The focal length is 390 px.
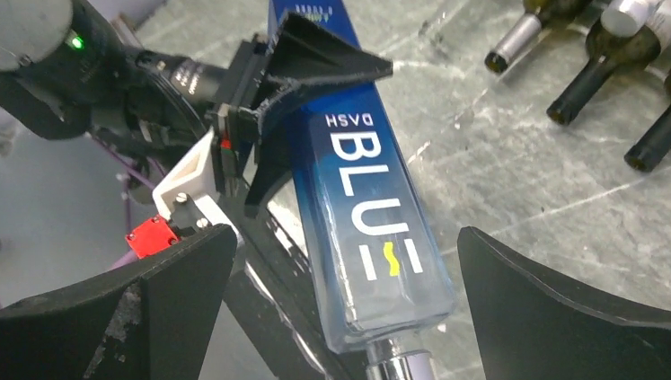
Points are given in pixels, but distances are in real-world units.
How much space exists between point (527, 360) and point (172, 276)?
89mm

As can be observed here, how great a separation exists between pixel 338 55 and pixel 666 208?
15.70 inches

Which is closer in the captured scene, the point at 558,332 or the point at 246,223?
the point at 558,332

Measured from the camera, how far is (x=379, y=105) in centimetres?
25.2

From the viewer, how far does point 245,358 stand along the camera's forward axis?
1.637 feet

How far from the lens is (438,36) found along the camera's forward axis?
0.476 metres

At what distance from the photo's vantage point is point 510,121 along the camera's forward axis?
0.467m

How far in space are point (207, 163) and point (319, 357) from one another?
0.334 meters

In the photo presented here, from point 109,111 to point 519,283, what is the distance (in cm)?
26.3

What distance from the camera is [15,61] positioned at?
0.210m

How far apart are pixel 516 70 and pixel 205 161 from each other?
420 mm

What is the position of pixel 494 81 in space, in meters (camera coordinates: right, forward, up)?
(0.204, 0.483, 0.139)

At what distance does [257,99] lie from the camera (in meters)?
0.219

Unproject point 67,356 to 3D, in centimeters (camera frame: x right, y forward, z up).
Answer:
(-4.6, 7.0, -2.9)

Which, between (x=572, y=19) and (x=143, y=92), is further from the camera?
(x=572, y=19)

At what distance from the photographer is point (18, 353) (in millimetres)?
61

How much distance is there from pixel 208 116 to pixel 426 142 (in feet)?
1.095

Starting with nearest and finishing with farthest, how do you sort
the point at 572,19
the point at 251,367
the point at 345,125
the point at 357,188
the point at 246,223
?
1. the point at 357,188
2. the point at 345,125
3. the point at 572,19
4. the point at 251,367
5. the point at 246,223

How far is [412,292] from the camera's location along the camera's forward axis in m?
0.191

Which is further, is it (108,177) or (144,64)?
(108,177)

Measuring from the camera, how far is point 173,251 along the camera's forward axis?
0.114 meters

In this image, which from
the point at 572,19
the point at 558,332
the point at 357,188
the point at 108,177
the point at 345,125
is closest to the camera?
the point at 558,332

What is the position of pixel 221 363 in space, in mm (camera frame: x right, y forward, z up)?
(-145, 508, -221)
